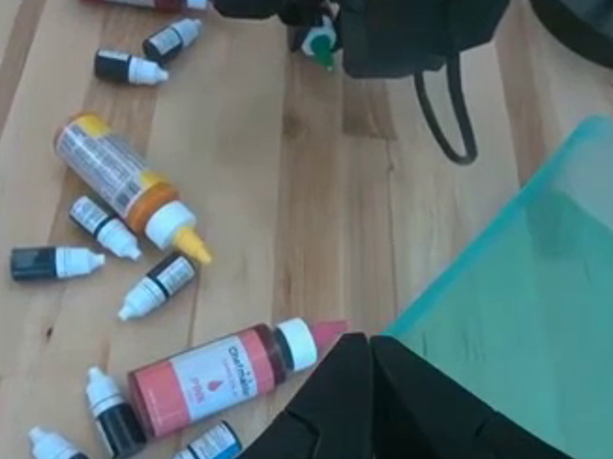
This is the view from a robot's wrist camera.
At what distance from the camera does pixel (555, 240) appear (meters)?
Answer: In this image, the depth of pixel (555, 240) is roughly 0.422m.
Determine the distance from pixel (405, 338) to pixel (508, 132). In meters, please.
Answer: The estimated distance from pixel (508, 132) to pixel (405, 338) is 0.200m.
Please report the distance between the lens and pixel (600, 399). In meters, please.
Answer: Pixel (600, 399) is at a depth of 0.370m.
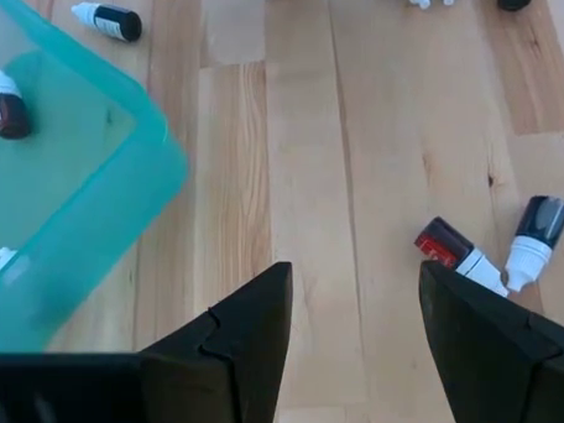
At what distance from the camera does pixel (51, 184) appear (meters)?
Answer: In this image, the depth of pixel (51, 184) is roughly 0.260m.
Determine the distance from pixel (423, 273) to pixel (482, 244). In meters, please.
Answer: The estimated distance from pixel (482, 244) to pixel (423, 273) is 0.120m.
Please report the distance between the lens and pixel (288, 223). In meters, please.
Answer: Pixel (288, 223) is at a depth of 0.222m.
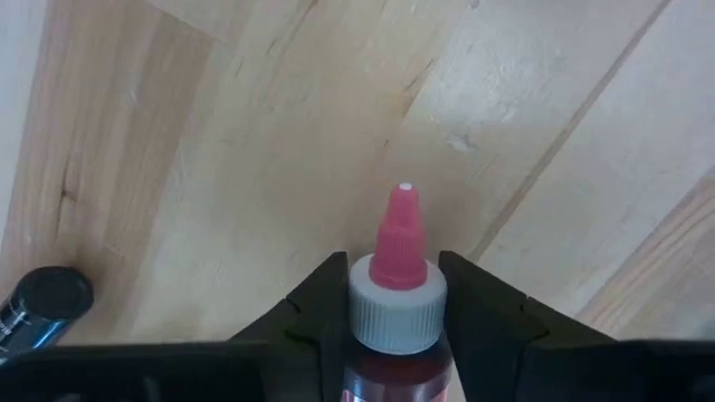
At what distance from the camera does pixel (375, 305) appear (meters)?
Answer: In this image, the depth of pixel (375, 305) is roughly 0.086m.
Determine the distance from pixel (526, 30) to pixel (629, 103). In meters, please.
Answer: The estimated distance from pixel (629, 103) to pixel (526, 30) is 0.036m.
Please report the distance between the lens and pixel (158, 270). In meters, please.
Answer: Pixel (158, 270) is at a depth of 0.115m.
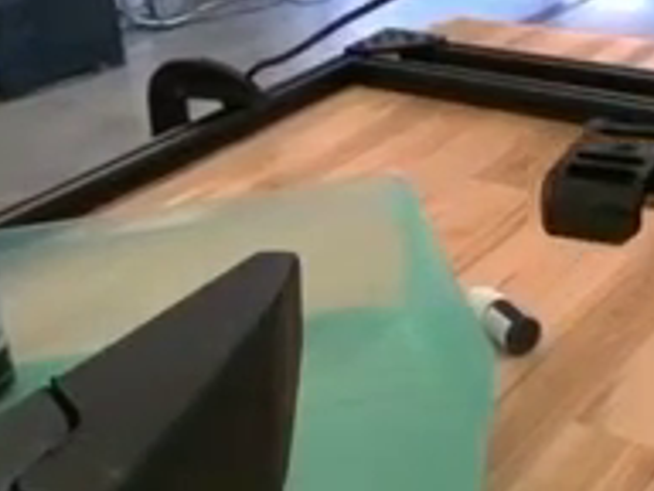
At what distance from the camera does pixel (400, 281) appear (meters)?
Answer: In this image, the depth of pixel (400, 281) is roughly 0.545m.
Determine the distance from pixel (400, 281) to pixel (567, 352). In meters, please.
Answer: The estimated distance from pixel (567, 352) to pixel (400, 281) is 0.089m.
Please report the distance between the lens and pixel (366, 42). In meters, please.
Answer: Pixel (366, 42) is at a depth of 0.900m.
